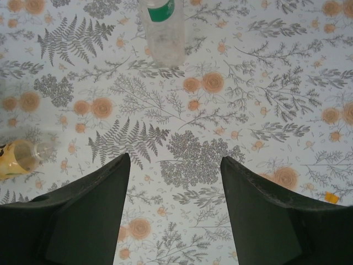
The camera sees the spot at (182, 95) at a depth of 408 millimeters.
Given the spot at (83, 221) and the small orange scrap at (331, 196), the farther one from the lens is the small orange scrap at (331, 196).
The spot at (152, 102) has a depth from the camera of 410 millimeters.
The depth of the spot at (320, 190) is 387 millimeters.
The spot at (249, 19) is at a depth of 406 millimeters.
